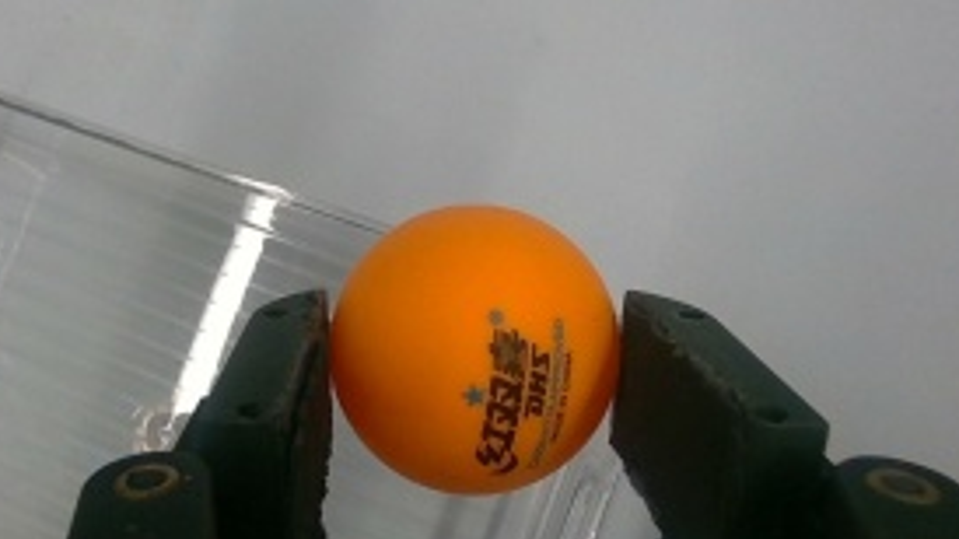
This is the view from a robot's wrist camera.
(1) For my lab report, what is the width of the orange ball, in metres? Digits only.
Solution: 0.033
